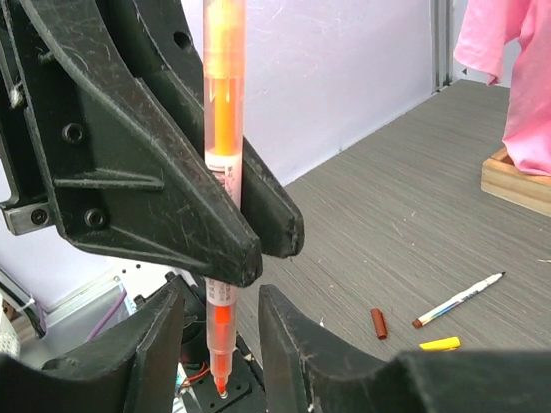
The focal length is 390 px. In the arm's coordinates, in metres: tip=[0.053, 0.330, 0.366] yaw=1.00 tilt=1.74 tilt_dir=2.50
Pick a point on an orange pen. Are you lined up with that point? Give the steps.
Orange pen: pixel (225, 15)
Where the gripper would land, going straight down: (219, 291)
Error right in the picture ~ 0.037 m
Error up in the picture ~ -0.006 m (measured parallel to the ground, though from here the point appears above the landing spot)
Picture right, in the arm's axes = (cos(yaw), sin(yaw)) = (cos(1.00), sin(1.00)) = (0.540, 0.841)
Picture up, in the arm's axes = (-sin(yaw), cos(yaw)) = (-0.841, 0.540)
Move = error right * picture right + error up * picture up = 0.037 * (0.540, 0.841) + (-0.006) * (-0.841, 0.540) = (0.025, 0.028) m
Goal = tip + move = (0.053, 0.330) + (0.025, 0.028) = (0.078, 0.358) m
Length of the move = sqrt(0.025**2 + 0.028**2) = 0.038 m
Lined up (within 0.02 m)? 0.038 >= 0.02, so no
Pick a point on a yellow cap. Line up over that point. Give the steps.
Yellow cap: pixel (452, 340)
Where the gripper would land, going straight down: (219, 291)
Error right in the picture ~ 0.149 m
Error up in the picture ~ 0.170 m (measured parallel to the ground, though from here the point appears below the landing spot)
Picture right, in the arm's axes = (cos(yaw), sin(yaw)) = (cos(1.00), sin(1.00)) = (0.540, 0.841)
Picture up, in the arm's axes = (-sin(yaw), cos(yaw)) = (-0.841, 0.540)
Move = error right * picture right + error up * picture up = 0.149 * (0.540, 0.841) + 0.170 * (-0.841, 0.540) = (-0.063, 0.217) m
Goal = tip + move = (0.053, 0.330) + (-0.063, 0.217) = (-0.010, 0.547) m
Length of the move = sqrt((-0.063)**2 + 0.217**2) = 0.226 m
Already lined up (within 0.02 m)? 0.226 >= 0.02, so no
